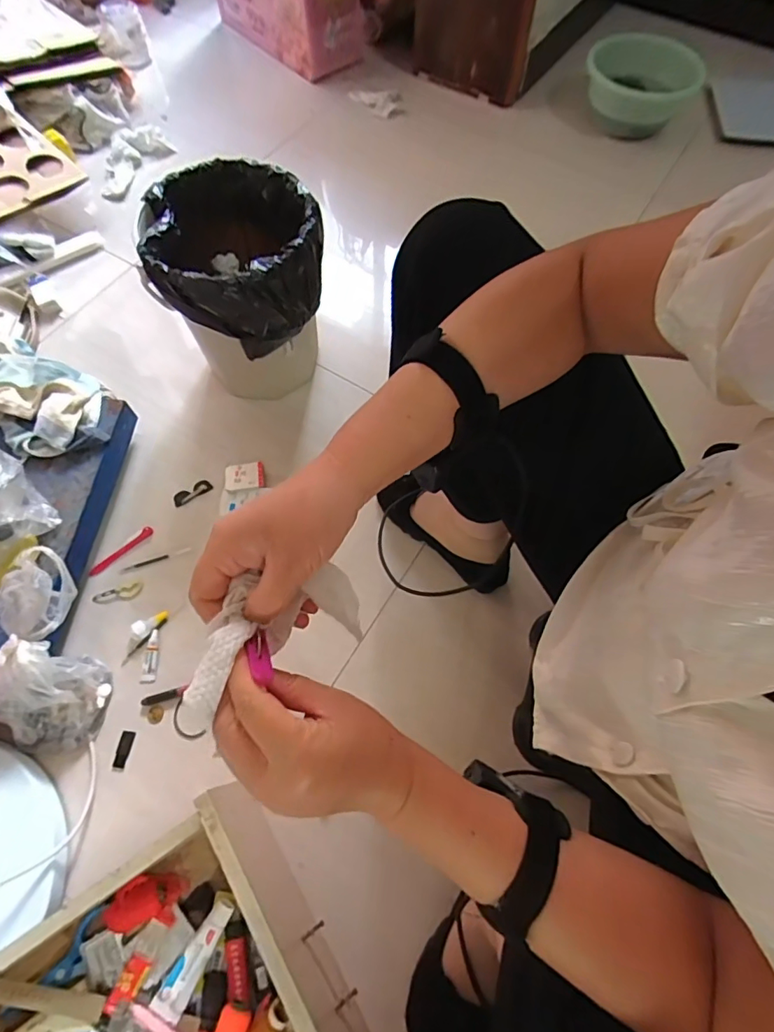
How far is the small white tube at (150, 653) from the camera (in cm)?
68.9
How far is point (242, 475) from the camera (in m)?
0.795
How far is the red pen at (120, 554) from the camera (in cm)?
75.4
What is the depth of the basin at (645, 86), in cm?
109.9
